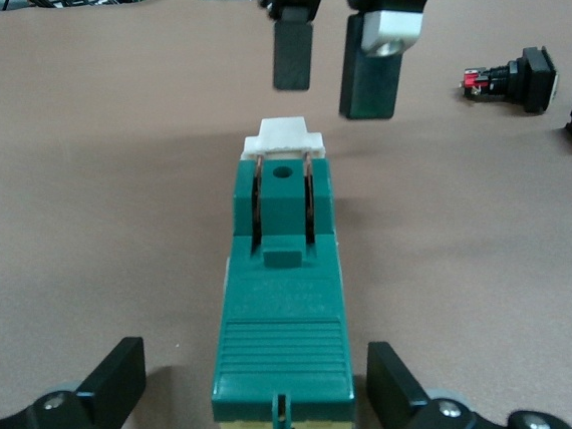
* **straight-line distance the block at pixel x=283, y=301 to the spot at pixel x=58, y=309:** 11 centimetres
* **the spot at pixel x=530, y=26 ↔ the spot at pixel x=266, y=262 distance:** 49 centimetres
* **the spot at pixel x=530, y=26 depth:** 45 centimetres
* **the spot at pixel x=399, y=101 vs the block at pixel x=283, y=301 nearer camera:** the block at pixel x=283, y=301
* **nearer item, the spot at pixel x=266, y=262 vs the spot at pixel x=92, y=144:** the spot at pixel x=266, y=262
